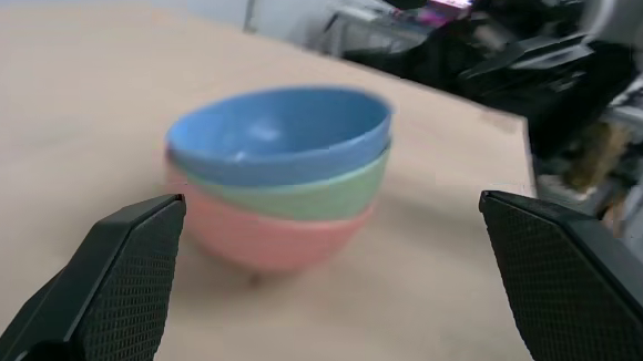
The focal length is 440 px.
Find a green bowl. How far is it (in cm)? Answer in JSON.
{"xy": [316, 193], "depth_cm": 22.0}
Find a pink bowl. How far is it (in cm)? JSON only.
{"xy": [262, 233], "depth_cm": 22.5}
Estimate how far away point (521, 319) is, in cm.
8.5
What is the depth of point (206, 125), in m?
0.294
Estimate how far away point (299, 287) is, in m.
0.269
